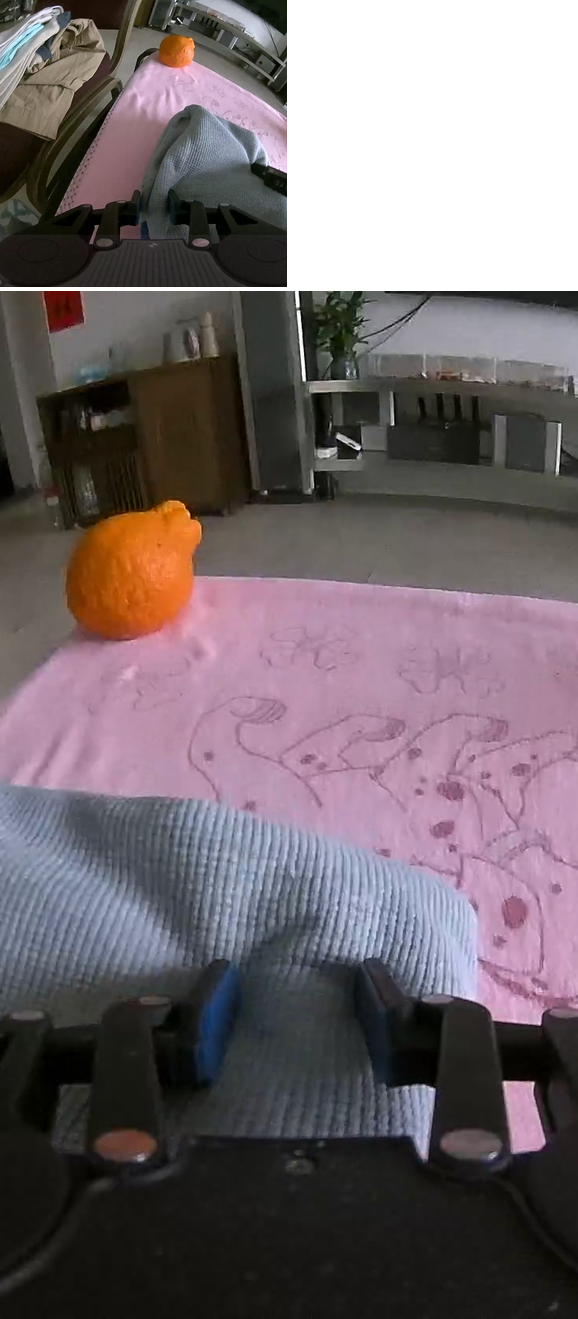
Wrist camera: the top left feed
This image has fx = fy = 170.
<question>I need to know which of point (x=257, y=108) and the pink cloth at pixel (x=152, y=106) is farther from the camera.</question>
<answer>Point (x=257, y=108), it's more distant.</answer>
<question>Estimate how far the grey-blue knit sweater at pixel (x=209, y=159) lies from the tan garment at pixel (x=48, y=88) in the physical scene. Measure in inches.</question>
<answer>roughly 8.7 in</answer>
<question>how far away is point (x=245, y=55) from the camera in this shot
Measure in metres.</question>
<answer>1.691 m, roughly.</answer>
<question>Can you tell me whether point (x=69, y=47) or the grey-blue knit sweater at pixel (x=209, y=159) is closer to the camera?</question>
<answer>Going with the grey-blue knit sweater at pixel (x=209, y=159).</answer>
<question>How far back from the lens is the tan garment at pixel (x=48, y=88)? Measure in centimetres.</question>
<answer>19.2 cm or so.</answer>
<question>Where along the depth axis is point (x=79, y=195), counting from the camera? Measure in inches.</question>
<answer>About 7.1 in from the camera.</answer>
